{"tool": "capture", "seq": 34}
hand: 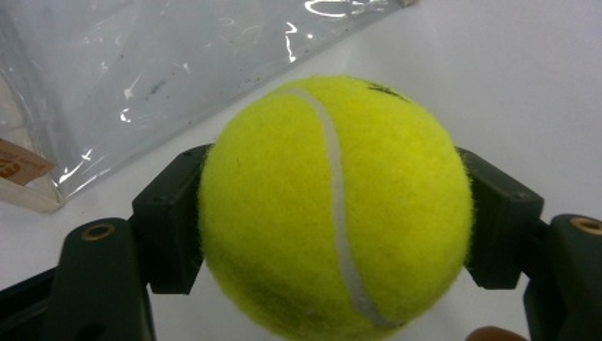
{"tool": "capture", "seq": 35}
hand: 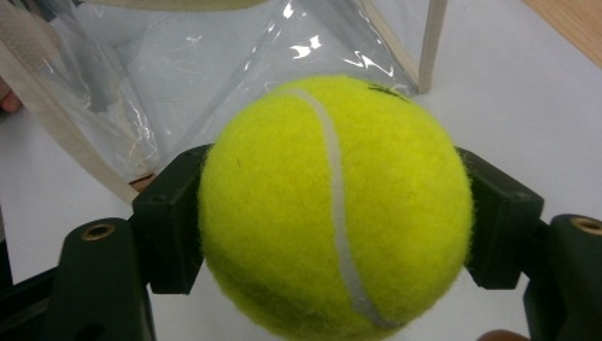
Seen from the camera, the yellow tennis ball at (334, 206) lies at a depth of 43 mm.
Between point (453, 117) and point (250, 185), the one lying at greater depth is point (453, 117).
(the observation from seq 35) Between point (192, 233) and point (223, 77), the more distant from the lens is point (223, 77).
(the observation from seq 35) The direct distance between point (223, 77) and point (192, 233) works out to 240 mm.
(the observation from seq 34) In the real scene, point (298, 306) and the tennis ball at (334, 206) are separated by 19 mm, point to point.
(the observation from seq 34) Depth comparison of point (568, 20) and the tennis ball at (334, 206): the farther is point (568, 20).
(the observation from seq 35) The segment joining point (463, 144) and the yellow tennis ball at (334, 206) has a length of 229 mm.
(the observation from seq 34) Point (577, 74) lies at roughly 156 mm from the camera.
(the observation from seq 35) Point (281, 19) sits 299 mm from the camera.
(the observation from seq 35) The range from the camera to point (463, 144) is 237 mm.
